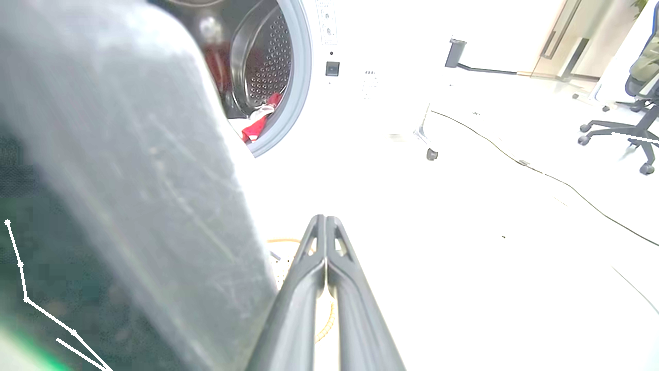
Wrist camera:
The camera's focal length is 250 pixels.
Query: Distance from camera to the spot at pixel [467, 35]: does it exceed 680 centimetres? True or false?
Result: false
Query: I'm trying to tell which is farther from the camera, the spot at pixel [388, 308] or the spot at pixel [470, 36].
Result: the spot at pixel [470, 36]
